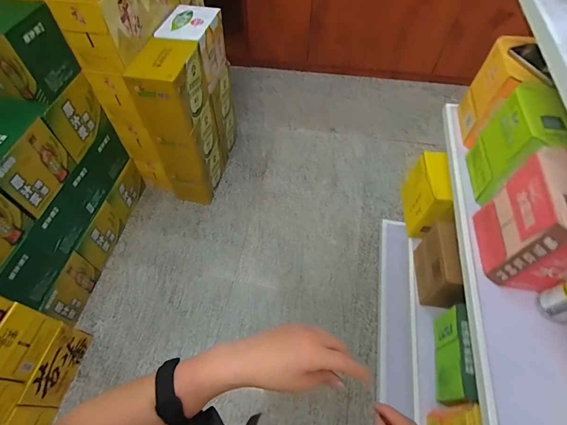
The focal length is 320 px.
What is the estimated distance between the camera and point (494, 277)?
0.738 m

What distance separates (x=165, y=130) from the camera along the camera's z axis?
4.546ft

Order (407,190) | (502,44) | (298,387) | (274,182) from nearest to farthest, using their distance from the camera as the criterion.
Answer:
(298,387) < (502,44) < (407,190) < (274,182)

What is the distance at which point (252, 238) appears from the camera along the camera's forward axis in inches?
66.68

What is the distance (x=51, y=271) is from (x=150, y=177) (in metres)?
0.716

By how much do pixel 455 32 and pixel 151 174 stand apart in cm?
214.8

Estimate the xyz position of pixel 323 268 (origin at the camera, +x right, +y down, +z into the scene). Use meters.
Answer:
(0.193, 0.280, 1.622)

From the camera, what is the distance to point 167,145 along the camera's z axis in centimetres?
145.8

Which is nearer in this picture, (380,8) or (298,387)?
(298,387)

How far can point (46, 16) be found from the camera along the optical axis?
1.009 metres

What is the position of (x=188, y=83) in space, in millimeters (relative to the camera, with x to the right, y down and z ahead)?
(-391, -531, 1279)

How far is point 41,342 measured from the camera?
1.064 meters

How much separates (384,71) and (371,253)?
151.6 cm

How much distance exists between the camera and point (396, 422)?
386mm

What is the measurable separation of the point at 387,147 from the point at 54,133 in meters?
1.819

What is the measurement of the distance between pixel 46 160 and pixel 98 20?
531 millimetres

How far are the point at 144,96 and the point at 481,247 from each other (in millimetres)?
1245

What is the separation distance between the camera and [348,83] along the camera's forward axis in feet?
8.096

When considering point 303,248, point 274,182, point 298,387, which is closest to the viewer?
point 298,387

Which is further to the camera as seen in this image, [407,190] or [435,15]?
[435,15]

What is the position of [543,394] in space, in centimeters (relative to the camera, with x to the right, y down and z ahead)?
(54.2, 38.3, 71.9)

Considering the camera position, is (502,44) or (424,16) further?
(424,16)

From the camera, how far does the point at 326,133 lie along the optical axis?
212.9 centimetres
